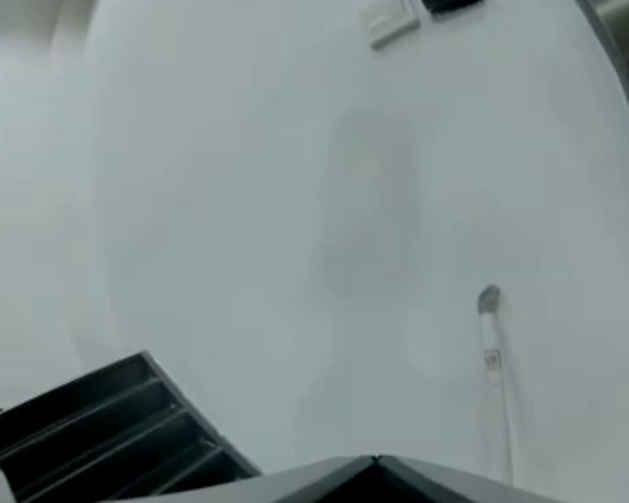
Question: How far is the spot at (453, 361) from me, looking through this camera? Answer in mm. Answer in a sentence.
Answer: The spot at (453, 361) sits 368 mm from the camera.

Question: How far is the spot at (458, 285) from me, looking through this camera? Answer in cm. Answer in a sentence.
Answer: The camera sees the spot at (458, 285) at a depth of 36.1 cm.

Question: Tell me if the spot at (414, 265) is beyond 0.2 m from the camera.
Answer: yes

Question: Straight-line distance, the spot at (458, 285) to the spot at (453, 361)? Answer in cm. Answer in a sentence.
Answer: Measured in 3D, the distance from the spot at (458, 285) to the spot at (453, 361) is 12.6 cm.

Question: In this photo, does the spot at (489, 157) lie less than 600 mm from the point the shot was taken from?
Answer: yes

